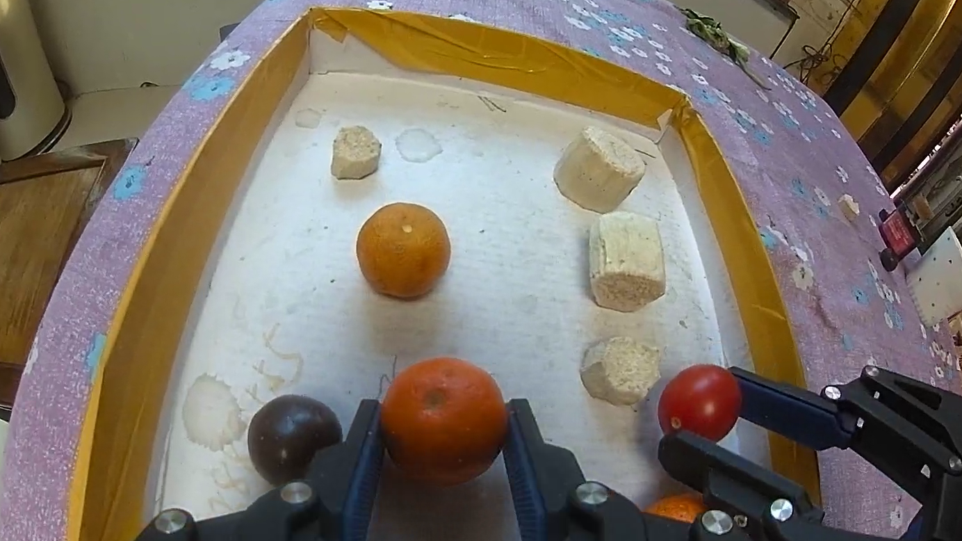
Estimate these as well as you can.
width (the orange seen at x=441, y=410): 3.3 cm
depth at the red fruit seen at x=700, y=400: 11.5 cm
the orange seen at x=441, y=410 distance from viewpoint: 10.3 cm
